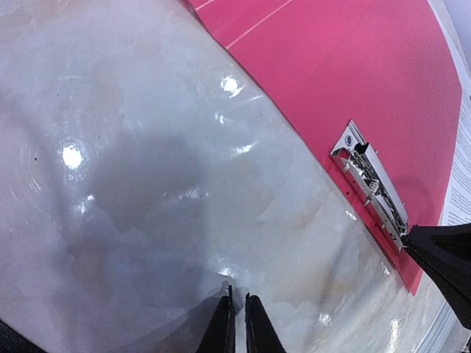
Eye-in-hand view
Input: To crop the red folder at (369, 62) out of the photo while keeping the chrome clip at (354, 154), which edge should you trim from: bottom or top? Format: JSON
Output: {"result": "top"}
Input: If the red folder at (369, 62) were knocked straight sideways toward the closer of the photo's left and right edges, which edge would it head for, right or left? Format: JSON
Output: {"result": "right"}
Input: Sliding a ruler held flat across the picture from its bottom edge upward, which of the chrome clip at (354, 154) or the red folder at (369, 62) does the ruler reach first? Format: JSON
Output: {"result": "the chrome clip"}
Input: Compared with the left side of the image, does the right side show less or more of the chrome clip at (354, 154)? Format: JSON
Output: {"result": "more"}
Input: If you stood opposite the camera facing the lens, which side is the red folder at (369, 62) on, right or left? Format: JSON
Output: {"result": "left"}
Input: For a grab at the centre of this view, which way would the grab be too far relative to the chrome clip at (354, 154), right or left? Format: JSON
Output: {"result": "left"}
